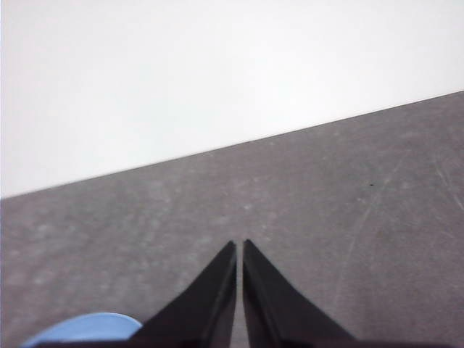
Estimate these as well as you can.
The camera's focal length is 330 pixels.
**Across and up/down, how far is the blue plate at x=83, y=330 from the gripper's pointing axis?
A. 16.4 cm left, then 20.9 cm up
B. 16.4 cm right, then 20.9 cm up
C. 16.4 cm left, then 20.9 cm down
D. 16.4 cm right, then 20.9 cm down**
C.

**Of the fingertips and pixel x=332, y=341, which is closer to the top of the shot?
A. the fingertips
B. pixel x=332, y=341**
A.

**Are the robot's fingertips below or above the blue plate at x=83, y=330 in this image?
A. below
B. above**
B.

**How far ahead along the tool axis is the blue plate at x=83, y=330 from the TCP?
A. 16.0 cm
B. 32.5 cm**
A.

